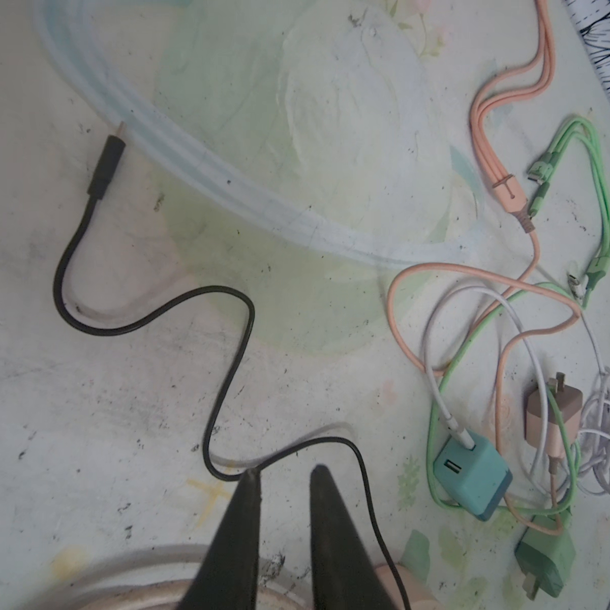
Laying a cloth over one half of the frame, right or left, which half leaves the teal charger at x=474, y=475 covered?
right
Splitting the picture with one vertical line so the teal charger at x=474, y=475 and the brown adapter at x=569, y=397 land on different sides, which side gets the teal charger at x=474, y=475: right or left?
left
